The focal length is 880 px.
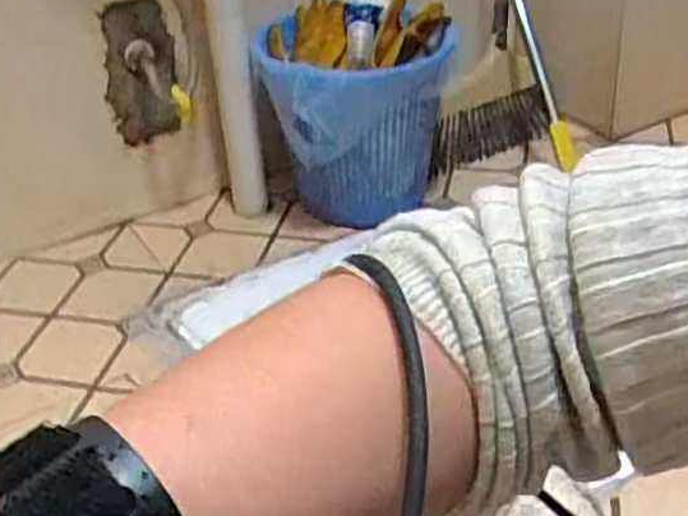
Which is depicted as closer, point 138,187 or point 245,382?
point 245,382

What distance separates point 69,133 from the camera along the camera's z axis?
44.32 inches

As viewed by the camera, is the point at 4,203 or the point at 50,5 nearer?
the point at 50,5

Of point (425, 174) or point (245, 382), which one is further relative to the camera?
point (425, 174)

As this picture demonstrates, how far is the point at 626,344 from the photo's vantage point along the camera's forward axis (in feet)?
0.757

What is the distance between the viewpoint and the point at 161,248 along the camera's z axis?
3.697 feet

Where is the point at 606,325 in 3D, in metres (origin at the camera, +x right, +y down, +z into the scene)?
(0.070, 0.018, 0.231)

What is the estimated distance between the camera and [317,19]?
1.188m

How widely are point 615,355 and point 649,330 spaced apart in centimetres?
1.1

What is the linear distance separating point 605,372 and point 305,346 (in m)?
0.081

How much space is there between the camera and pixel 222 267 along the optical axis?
3.767ft

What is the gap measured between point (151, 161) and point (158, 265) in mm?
151

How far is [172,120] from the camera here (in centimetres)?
112.2

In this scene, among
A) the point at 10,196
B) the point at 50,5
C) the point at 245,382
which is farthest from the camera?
the point at 10,196

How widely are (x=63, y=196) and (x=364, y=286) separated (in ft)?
3.235

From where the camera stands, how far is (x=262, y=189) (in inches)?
47.18

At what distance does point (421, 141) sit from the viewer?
114.1 centimetres

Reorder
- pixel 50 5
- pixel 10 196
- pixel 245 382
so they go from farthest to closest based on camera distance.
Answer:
1. pixel 10 196
2. pixel 50 5
3. pixel 245 382

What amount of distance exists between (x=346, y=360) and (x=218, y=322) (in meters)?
0.807

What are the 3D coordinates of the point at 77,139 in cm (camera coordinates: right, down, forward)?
(-34.3, -15.2, 112.9)

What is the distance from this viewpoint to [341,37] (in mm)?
1193

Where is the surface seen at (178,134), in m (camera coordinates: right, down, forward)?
(-0.215, -0.160, 1.137)
